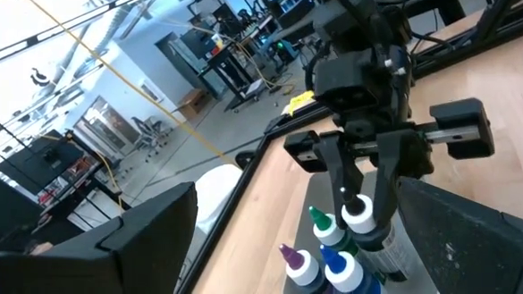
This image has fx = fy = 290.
Which way is the white-collared bottle at [358, 214], left or right of the gripper jaws?
I'd say right.

Estimate how much forward motion is left before the fingertips come level with the white-collared bottle at [358, 214].
9.8 cm forward.

